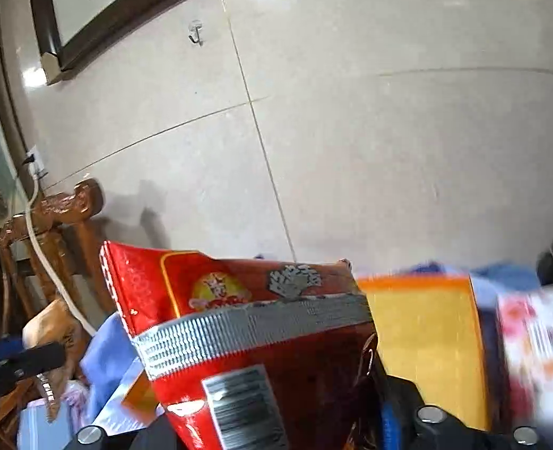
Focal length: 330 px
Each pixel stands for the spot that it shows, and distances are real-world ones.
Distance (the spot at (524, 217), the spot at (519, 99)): 16.8 centimeters
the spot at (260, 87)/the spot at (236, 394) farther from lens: The spot at (260, 87)
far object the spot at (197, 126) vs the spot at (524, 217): The spot at (197, 126)
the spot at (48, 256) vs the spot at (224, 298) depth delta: 53.5 centimeters
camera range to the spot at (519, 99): 30.7 centimeters
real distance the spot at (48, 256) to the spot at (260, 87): 57.1 centimeters
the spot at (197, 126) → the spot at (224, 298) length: 48.0 centimeters
